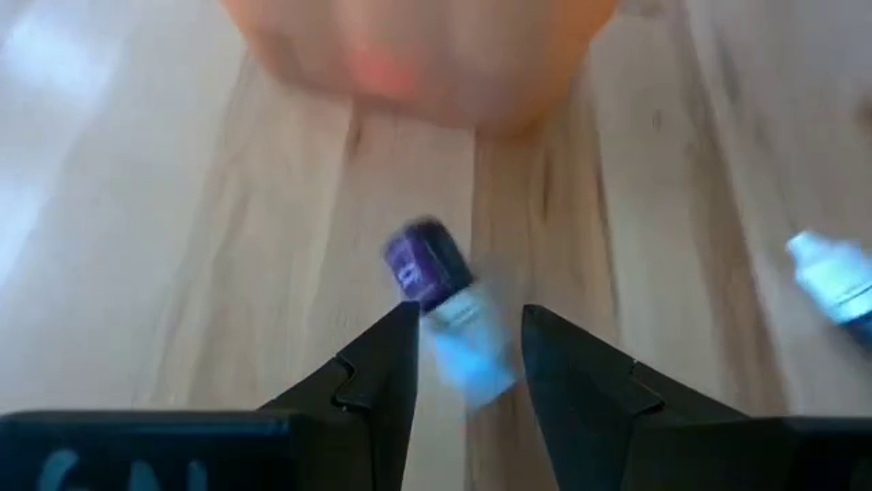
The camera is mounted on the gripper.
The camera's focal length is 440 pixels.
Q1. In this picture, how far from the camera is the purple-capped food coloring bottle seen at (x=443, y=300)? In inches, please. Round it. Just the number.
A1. 4

